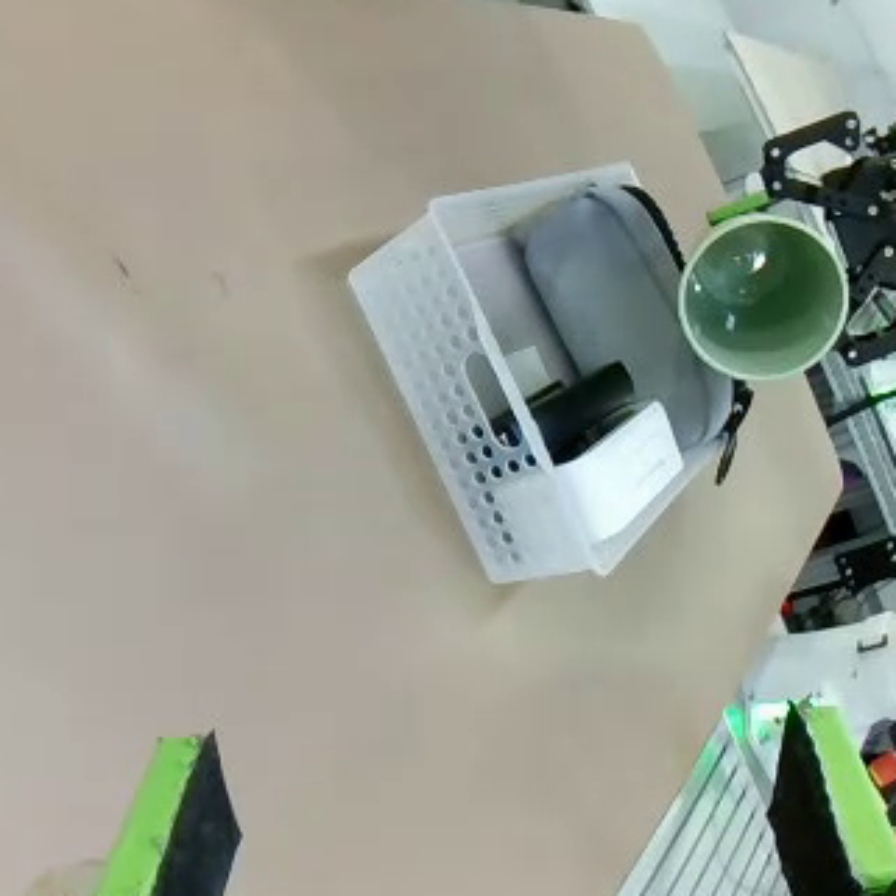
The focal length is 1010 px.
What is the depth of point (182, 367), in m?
0.441
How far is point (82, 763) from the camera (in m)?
0.347
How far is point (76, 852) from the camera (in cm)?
33.3
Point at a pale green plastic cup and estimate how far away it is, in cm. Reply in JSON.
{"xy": [763, 291], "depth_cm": 54.6}
